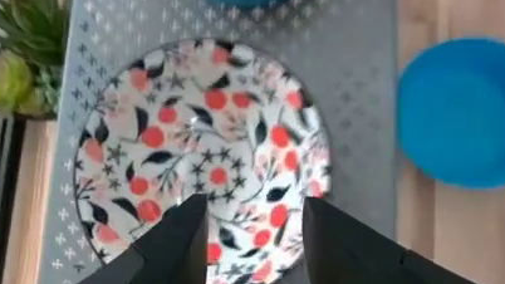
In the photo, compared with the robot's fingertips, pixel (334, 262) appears lower.
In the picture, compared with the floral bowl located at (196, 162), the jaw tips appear lower.
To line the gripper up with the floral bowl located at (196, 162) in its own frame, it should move 2.7 centimetres left and 3.3 centimetres down.
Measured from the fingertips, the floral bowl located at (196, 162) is 12.8 centimetres away.
